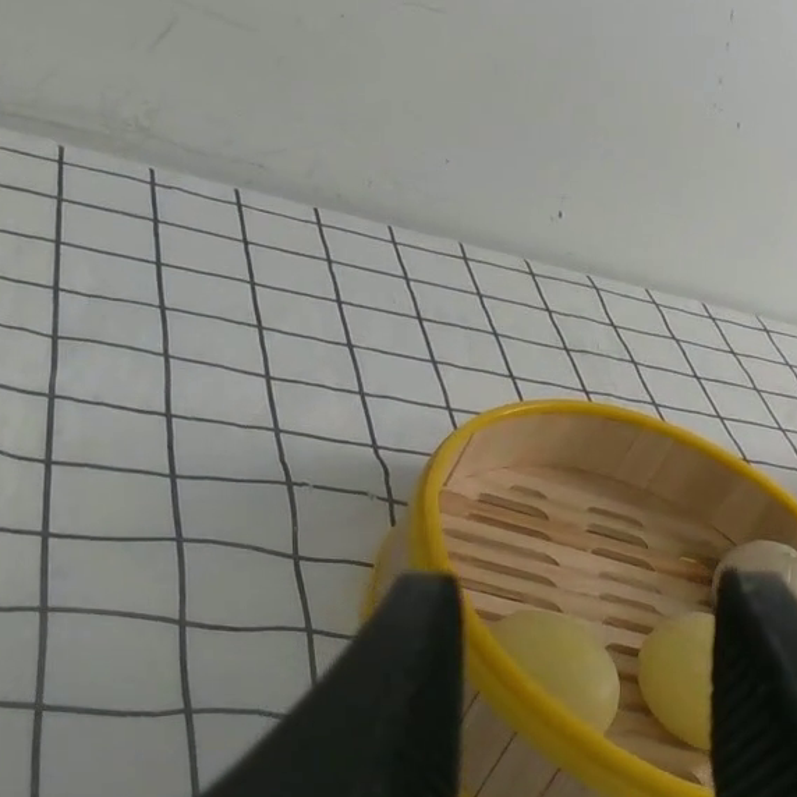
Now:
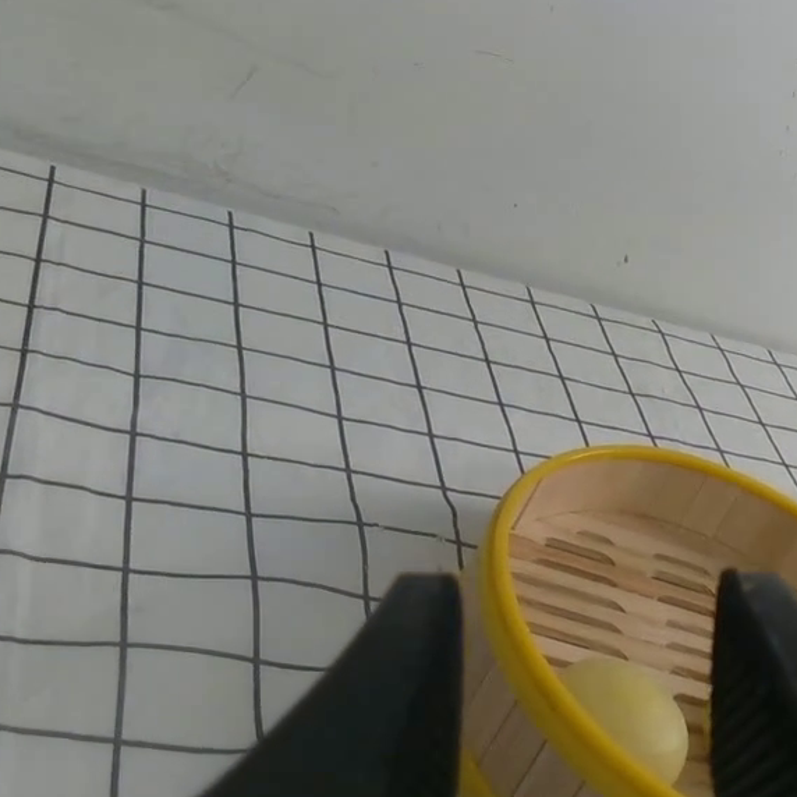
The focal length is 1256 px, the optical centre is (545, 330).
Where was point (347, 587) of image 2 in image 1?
[276, 547]
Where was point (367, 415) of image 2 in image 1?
[295, 375]
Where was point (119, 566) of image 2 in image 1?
[38, 530]
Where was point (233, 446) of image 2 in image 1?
[156, 407]
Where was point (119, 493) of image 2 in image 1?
[37, 457]
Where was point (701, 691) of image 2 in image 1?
[633, 640]
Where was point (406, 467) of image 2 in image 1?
[336, 426]
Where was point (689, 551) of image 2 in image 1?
[621, 503]
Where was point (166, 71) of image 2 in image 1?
[82, 24]
